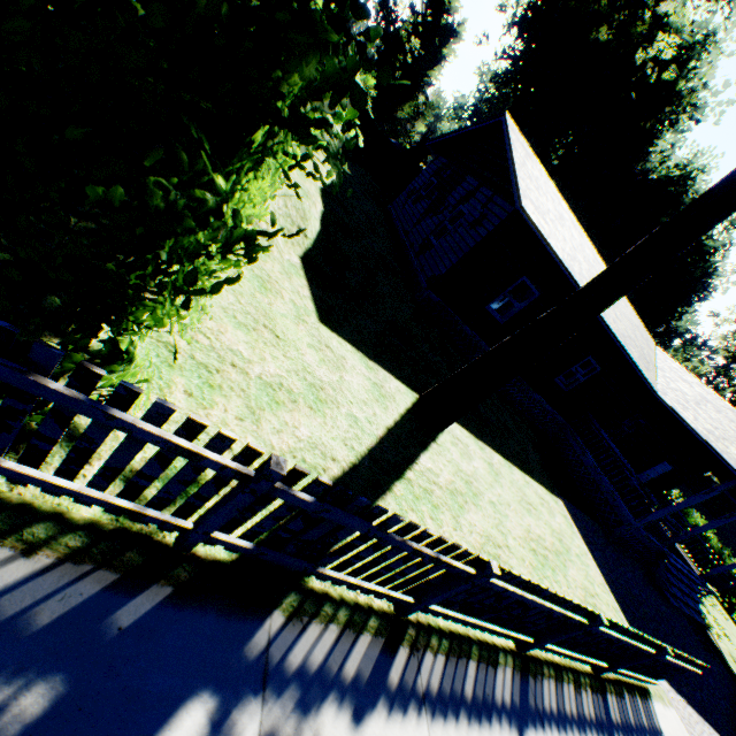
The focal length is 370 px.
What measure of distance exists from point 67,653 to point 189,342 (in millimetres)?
1956

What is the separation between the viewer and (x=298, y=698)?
273 centimetres

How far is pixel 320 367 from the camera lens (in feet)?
20.2

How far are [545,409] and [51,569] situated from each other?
1730cm

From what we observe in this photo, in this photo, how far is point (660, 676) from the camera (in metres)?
7.25

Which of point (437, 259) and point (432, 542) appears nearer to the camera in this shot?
point (432, 542)

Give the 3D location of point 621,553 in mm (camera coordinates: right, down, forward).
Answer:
(9195, 6734, 13344)

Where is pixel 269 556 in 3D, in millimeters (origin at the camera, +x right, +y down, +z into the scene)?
(-822, 1573, 3078)

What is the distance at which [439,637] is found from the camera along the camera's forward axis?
13.6 feet

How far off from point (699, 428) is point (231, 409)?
16.0 metres

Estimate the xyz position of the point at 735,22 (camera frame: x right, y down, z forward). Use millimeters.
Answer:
(32668, -30725, 32719)

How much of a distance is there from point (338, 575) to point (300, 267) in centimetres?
651

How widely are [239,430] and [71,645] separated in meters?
2.18

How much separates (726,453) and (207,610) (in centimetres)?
1610

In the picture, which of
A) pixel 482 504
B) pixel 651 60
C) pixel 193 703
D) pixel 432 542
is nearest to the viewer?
pixel 193 703

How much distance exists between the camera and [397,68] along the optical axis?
56.2 m

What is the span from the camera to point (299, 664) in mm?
2887

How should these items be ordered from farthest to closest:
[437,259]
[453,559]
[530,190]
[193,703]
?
[437,259]
[530,190]
[453,559]
[193,703]

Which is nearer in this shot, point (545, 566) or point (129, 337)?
point (129, 337)

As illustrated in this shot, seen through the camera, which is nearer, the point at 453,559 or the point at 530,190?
the point at 453,559

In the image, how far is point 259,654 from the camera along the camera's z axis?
2723 millimetres

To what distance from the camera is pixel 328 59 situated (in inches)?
55.2

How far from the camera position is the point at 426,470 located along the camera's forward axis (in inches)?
259
